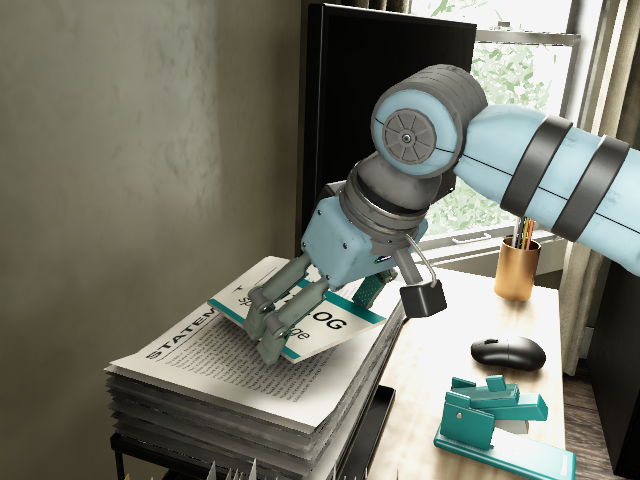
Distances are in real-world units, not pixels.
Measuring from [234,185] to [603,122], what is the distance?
131.8 cm

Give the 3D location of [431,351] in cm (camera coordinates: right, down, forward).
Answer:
(17.8, 17.8, 86.2)

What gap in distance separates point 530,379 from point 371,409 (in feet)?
0.85

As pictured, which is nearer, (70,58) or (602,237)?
(602,237)

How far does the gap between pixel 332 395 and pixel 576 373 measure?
202.8 centimetres

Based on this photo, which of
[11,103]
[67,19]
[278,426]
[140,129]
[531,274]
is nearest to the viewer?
[278,426]

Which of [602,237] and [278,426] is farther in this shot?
[278,426]

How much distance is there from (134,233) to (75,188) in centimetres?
13.4

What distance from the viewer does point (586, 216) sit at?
300 millimetres

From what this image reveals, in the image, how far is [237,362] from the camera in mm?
487

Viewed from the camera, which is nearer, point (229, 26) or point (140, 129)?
point (140, 129)

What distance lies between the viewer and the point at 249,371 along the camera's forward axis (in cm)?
47.4

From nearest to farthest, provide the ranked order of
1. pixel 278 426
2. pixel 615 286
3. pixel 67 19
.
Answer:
pixel 278 426 → pixel 67 19 → pixel 615 286

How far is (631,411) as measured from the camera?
62.18 inches

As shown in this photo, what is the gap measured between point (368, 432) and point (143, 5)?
0.62 m

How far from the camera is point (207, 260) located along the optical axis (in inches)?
38.10

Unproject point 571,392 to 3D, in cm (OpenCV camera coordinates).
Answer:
(95.0, 57.6, 203.7)

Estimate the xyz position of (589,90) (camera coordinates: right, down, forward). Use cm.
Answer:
(87.5, -48.5, 175.0)

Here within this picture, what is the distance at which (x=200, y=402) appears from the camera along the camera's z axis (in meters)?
0.43

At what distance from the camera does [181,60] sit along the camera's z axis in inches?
31.37

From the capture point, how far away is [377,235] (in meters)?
0.38

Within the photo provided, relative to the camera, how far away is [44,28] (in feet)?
1.81

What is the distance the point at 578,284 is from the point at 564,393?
435 mm
